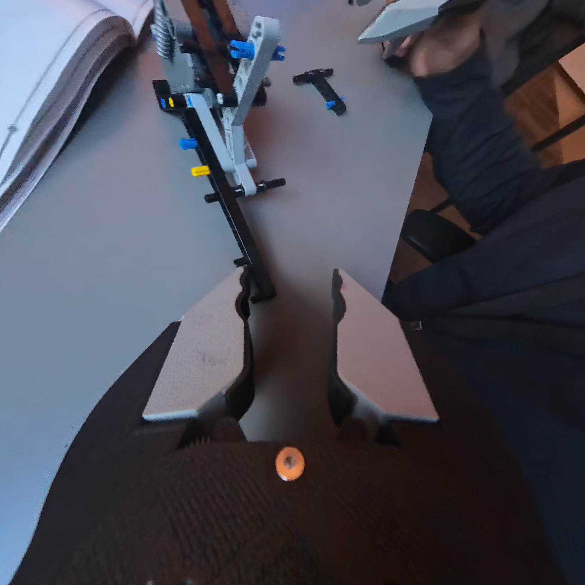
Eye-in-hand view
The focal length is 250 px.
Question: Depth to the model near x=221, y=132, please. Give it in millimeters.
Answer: Depth: 146 millimeters.

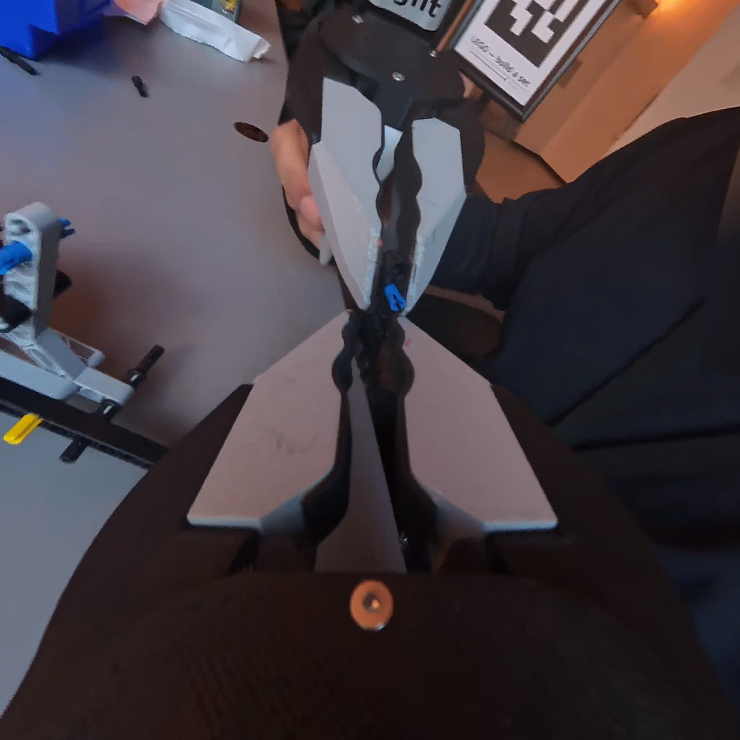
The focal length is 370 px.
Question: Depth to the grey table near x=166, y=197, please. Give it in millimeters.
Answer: Depth: 249 millimeters.

